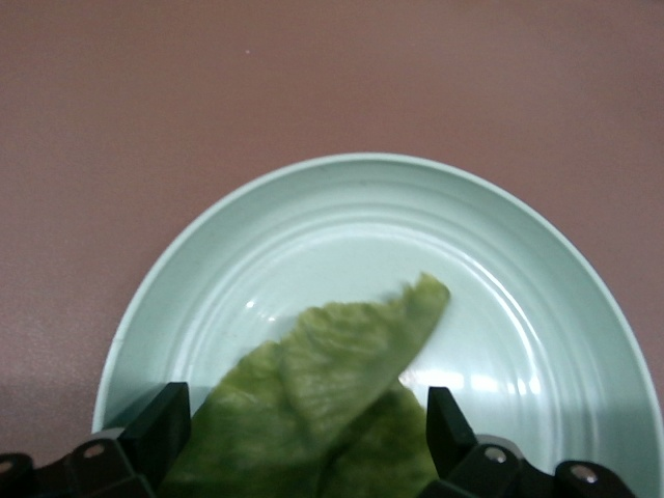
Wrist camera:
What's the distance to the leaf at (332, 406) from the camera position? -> approx. 15 centimetres
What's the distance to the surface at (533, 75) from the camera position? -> approx. 24 centimetres
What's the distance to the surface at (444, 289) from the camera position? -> approx. 17 centimetres
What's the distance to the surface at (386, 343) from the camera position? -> approx. 16 centimetres
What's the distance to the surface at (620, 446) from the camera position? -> approx. 15 centimetres
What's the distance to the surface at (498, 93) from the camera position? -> approx. 23 centimetres
